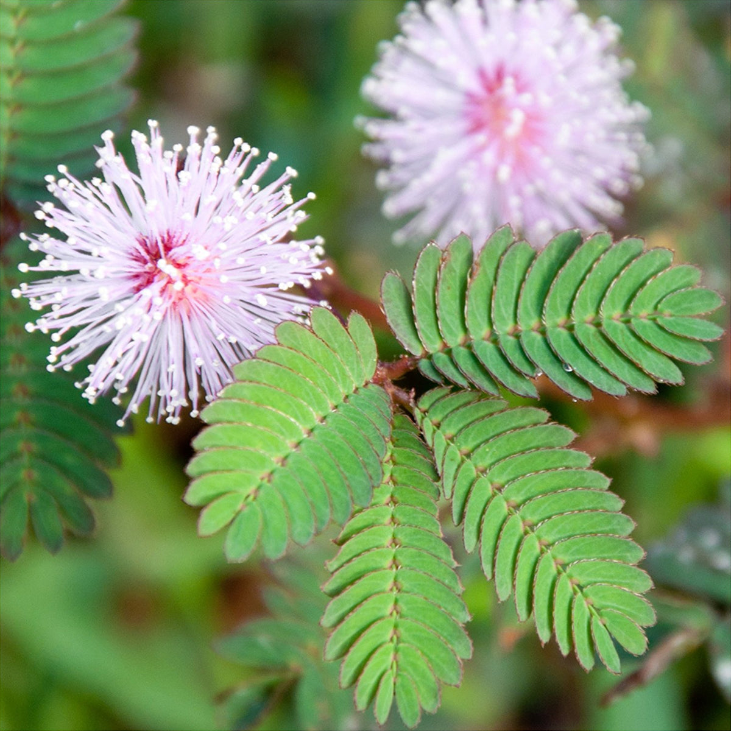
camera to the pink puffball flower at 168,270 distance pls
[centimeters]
Measured from the camera, the pink puffball flower at 168,270 is 8 cm away.
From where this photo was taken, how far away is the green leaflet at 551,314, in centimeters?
The range from the camera to the green leaflet at 551,314 is 8 cm.
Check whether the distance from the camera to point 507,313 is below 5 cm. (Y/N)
N
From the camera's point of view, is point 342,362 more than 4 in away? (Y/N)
N
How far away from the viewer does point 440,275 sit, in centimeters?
From the viewpoint of this photo, point 440,275 is 8 cm away.
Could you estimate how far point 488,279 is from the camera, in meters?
Point 488,279 sits 0.08 m from the camera.
